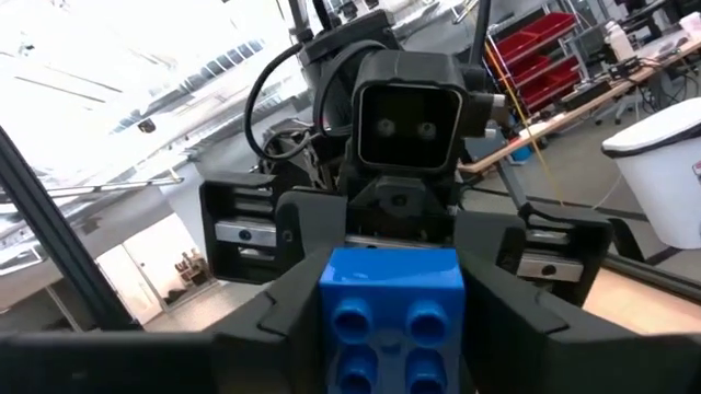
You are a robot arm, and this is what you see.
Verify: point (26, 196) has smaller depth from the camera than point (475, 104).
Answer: No
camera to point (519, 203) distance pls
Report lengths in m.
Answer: 2.44 meters
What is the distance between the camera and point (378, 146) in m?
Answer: 0.16 meters
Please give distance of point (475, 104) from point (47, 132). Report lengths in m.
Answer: 4.52 meters
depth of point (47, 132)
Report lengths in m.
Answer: 3.44 meters
